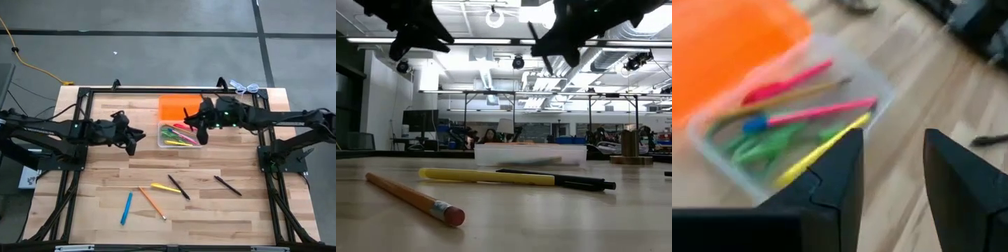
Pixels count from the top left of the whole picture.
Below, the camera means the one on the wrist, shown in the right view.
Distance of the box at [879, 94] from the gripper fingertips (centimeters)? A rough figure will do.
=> 33 cm
